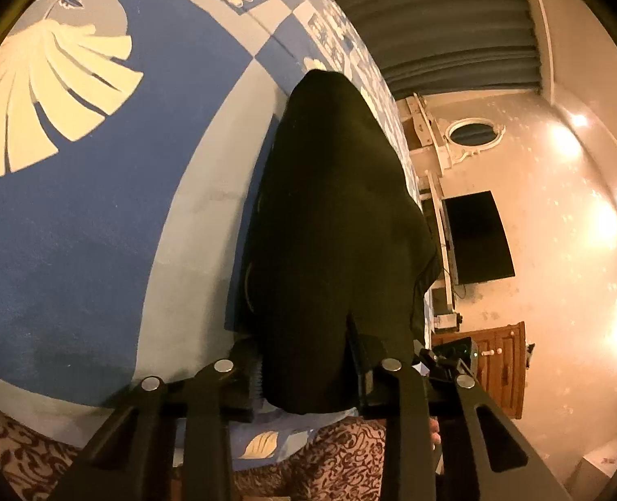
Let me know the depth of the black pants at column 331, row 235. Answer: About 0.116 meters.
What is the depth value of the surface at column 133, row 217? Answer: About 0.077 meters.
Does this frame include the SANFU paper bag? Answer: No.
what is distance of the wall television to the camera Answer: About 1.718 meters.
At what distance from the camera does the surface at column 357, row 281 appear? Answer: About 0.125 meters.
